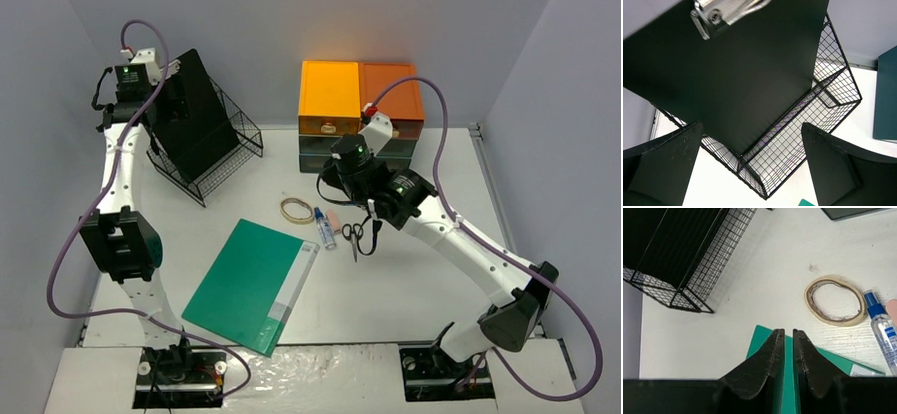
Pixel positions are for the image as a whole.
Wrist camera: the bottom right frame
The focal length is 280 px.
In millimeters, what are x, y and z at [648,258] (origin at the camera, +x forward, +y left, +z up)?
(537, 208, 99)

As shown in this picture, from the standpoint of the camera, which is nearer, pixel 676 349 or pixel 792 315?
pixel 792 315

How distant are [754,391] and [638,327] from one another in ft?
2.512

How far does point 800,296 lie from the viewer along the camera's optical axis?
1.590 ft

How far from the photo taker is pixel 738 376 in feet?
0.278

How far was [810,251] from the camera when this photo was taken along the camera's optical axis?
0.484 metres

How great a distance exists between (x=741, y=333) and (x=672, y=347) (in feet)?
0.648

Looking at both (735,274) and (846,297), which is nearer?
(846,297)

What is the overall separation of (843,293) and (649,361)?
1.626 feet

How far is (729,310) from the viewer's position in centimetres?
57.5

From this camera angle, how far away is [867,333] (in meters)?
0.412

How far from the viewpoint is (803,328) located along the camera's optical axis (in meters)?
0.474

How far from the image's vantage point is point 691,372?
2.007ft

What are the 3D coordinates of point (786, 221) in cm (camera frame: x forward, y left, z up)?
(52.1, -5.1, 17.1)

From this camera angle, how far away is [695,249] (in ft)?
1.890

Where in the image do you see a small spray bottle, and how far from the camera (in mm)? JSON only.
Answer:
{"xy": [888, 342], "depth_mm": 369}

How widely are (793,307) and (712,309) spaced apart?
0.630 ft

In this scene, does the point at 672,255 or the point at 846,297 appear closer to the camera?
the point at 846,297
